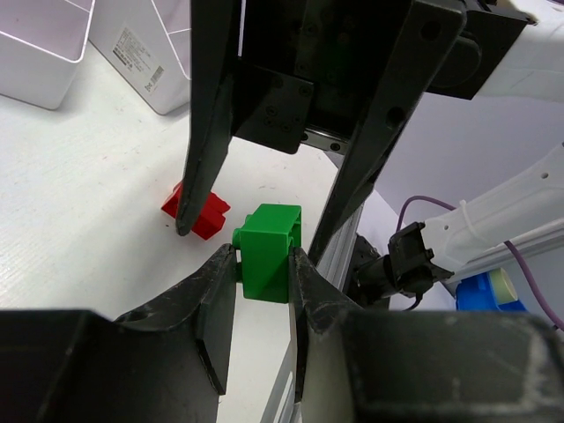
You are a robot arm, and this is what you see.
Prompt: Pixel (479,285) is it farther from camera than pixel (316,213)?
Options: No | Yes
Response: Yes

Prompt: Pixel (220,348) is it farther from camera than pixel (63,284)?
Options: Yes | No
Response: No

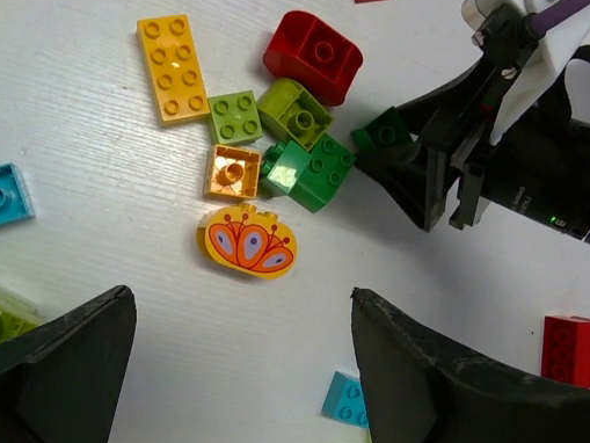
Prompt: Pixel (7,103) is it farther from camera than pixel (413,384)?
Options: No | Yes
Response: Yes

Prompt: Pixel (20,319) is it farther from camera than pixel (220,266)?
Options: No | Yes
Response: No

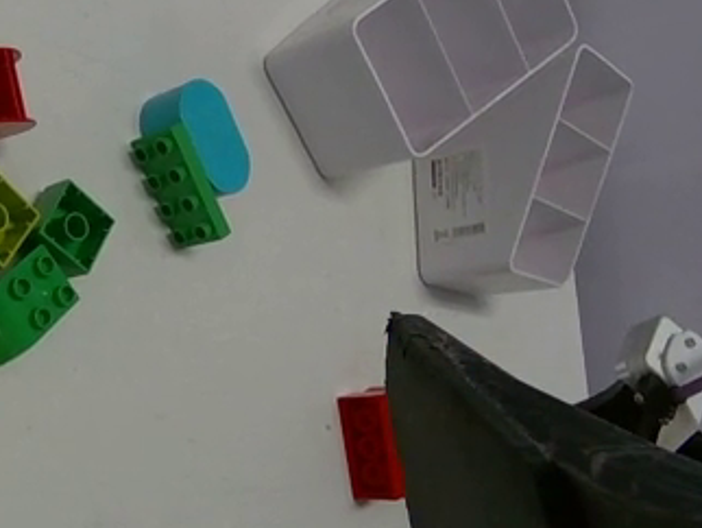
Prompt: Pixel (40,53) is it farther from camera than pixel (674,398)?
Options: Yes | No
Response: No

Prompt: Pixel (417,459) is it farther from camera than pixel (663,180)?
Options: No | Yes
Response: No

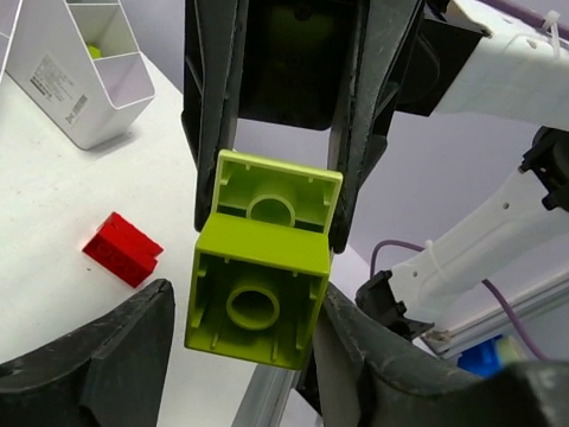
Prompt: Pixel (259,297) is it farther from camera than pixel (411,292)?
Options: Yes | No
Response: No

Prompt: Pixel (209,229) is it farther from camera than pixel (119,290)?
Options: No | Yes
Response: No

